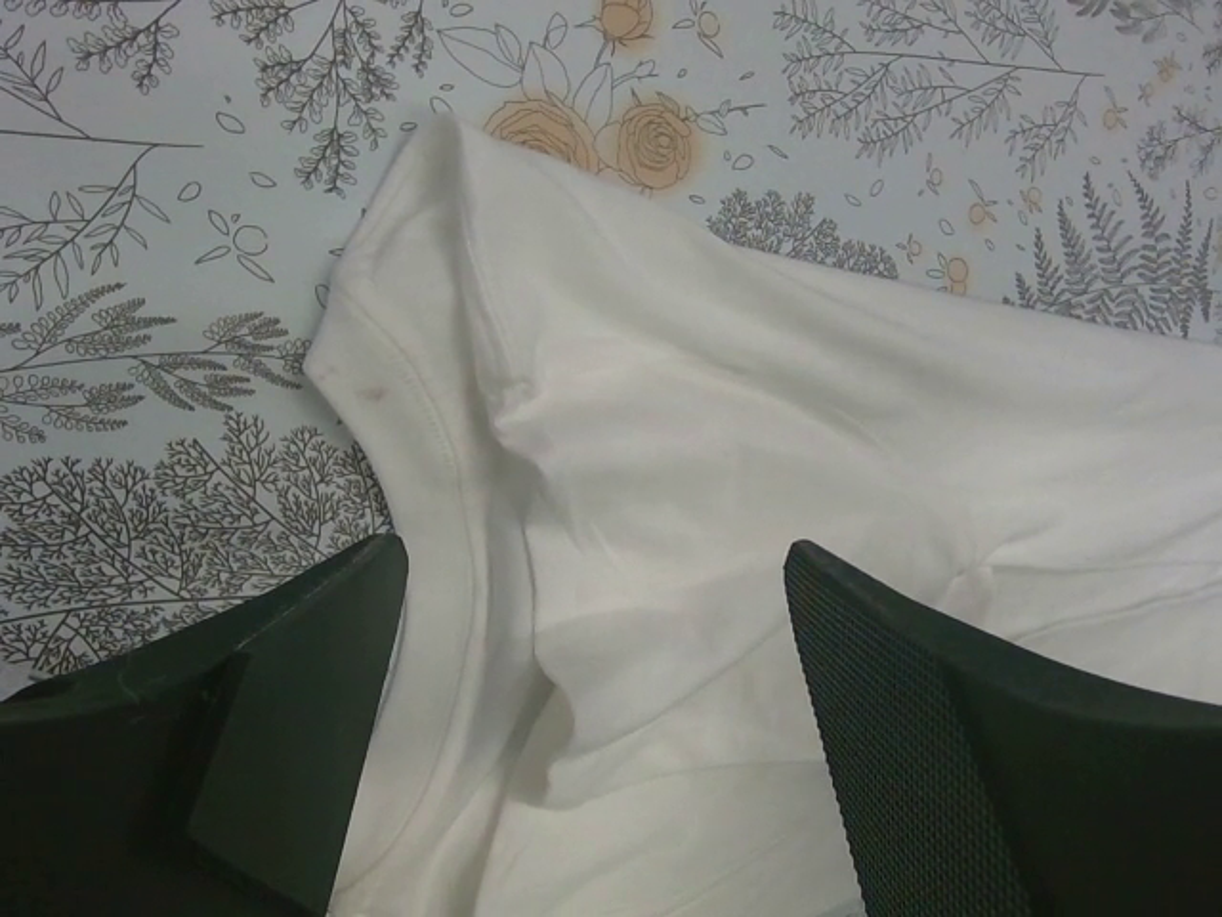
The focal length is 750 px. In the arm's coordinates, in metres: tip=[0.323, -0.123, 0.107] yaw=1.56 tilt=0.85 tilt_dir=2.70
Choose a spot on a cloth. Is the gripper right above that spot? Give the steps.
Cloth: at (604, 405)
Where the gripper would land: (467, 490)
Gap right in the picture ≈ 0.046 m
Gap up in the picture ≈ 0.024 m
Picture right, in the arm's axes = (cos(yaw), sin(yaw)) = (cos(1.56), sin(1.56)) = (0.011, 1.000)
Picture up, in the arm's axes = (-sin(yaw), cos(yaw)) = (-1.000, 0.011)
Move = gap right * picture right + gap up * picture up = 0.046 * (0.011, 1.000) + 0.024 * (-1.000, 0.011) = (-0.023, 0.046) m
Goal = tip + move = (0.323, -0.123) + (-0.023, 0.046) = (0.300, -0.077) m
Distance to move = sqrt((-0.023)^2 + 0.046^2) = 0.051 m
Lined up (within 0.02 m)? 0.051 >= 0.02, so no
